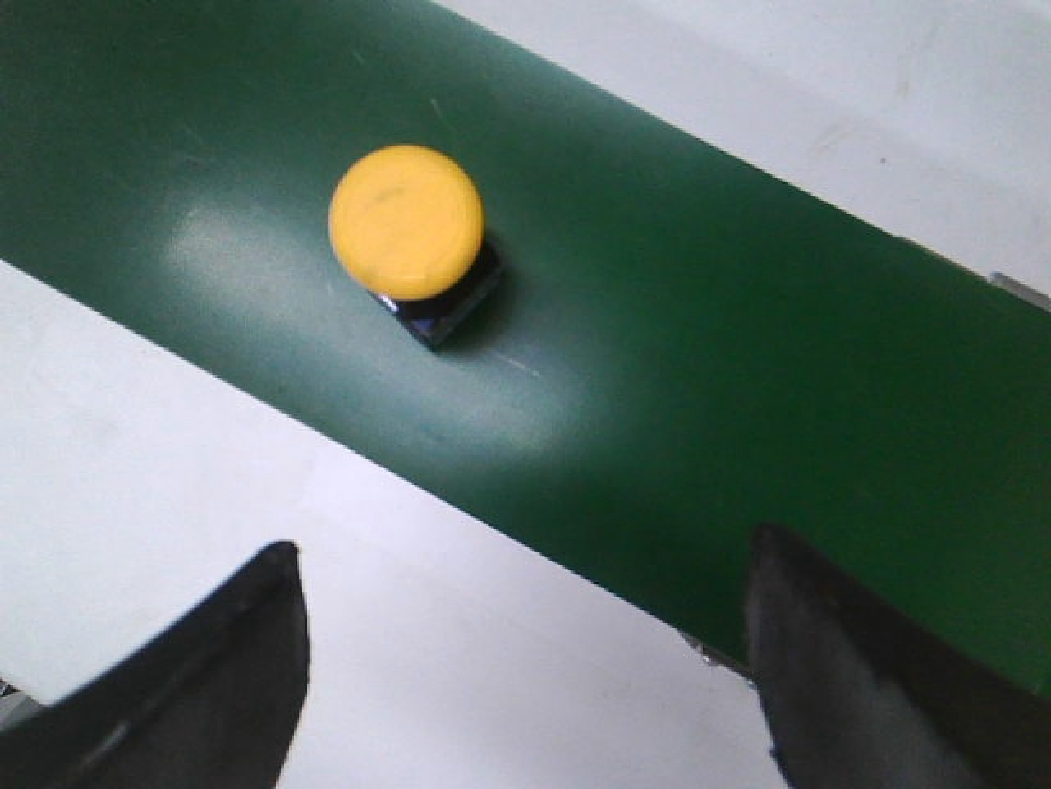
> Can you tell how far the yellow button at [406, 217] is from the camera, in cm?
That's 19.2 cm.
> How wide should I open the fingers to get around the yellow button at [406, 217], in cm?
3.7 cm wide.
